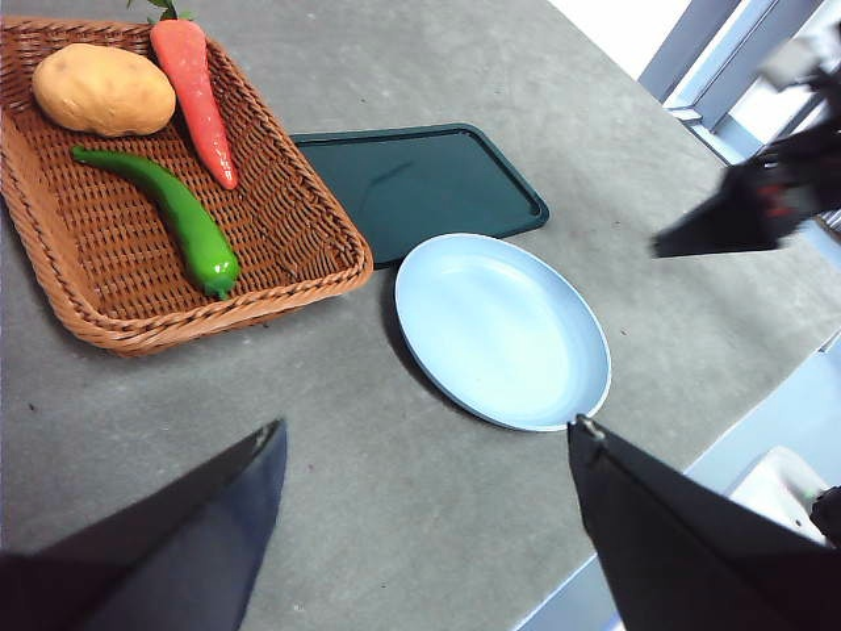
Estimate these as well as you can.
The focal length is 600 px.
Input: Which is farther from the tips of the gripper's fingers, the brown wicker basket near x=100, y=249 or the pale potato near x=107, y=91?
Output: pale potato
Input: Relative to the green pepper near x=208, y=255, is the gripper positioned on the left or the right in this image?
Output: right
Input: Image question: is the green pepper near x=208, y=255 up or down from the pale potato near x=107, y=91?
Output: down
